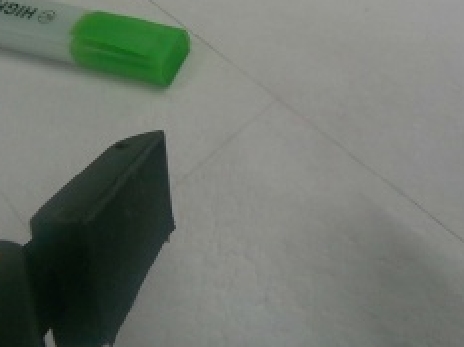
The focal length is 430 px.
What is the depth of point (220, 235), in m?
0.138
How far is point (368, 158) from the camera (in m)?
0.152
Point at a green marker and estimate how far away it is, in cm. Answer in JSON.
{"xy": [129, 48], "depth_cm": 16.2}
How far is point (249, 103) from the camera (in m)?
0.165
